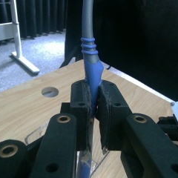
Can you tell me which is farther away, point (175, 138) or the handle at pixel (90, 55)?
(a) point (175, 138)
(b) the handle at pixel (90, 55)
a
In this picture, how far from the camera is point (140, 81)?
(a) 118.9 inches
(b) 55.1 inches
b
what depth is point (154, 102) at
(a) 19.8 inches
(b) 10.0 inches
a
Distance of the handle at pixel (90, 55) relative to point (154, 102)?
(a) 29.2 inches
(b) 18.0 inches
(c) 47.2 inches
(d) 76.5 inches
b
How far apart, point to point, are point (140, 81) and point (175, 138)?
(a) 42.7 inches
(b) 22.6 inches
a
